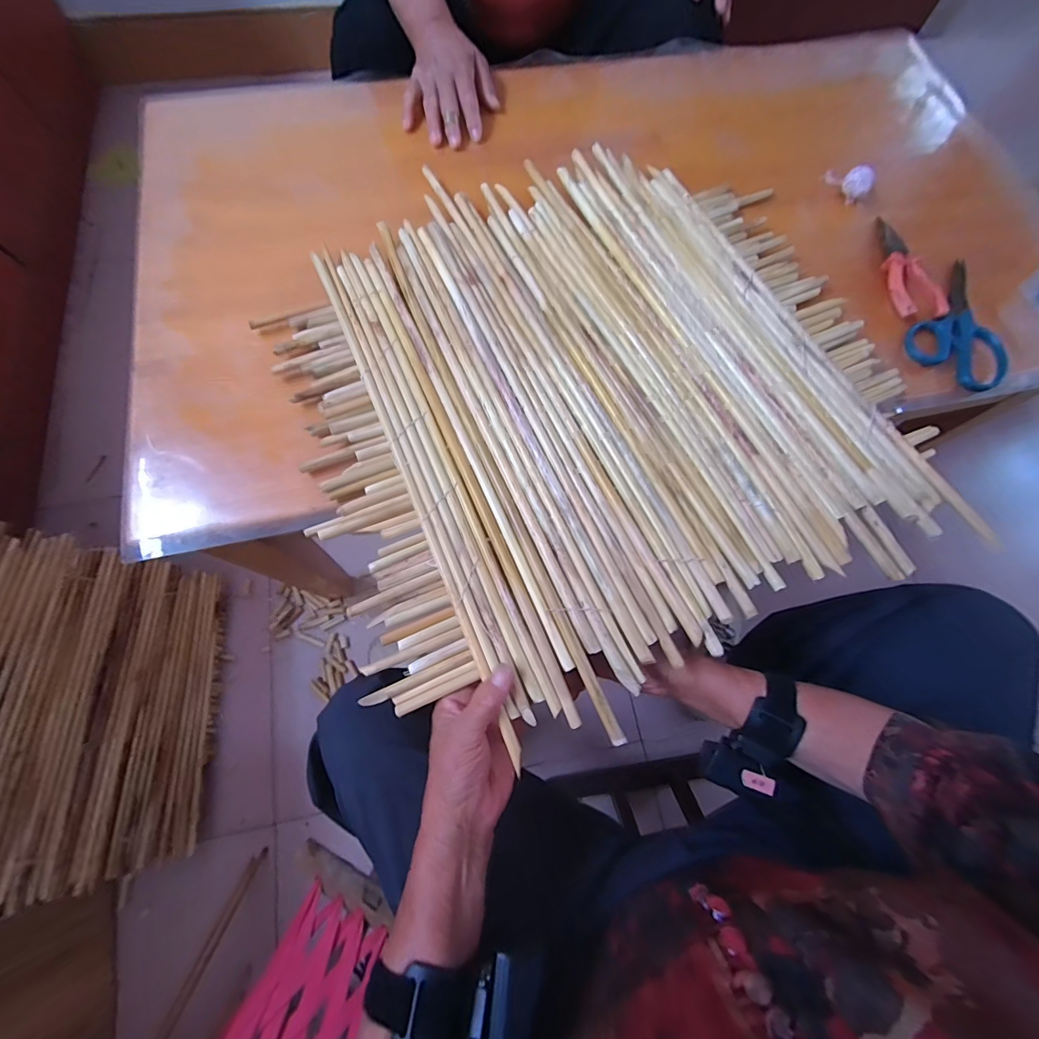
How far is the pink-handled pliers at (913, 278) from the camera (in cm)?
48.9
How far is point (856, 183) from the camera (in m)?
0.52
